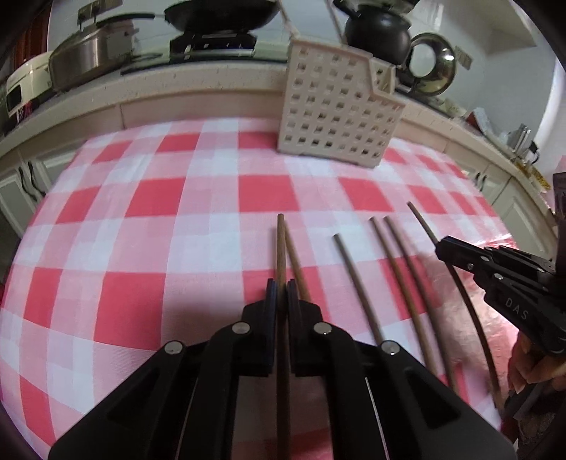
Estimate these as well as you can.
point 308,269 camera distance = 16.1 centimeters
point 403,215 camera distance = 22.2 centimeters
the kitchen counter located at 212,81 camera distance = 25.5 centimeters
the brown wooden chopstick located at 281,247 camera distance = 16.4 centimeters
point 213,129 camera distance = 29.1 centimeters
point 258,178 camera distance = 22.4 centimeters
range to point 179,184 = 20.3 centimeters
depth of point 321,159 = 26.8 centimeters
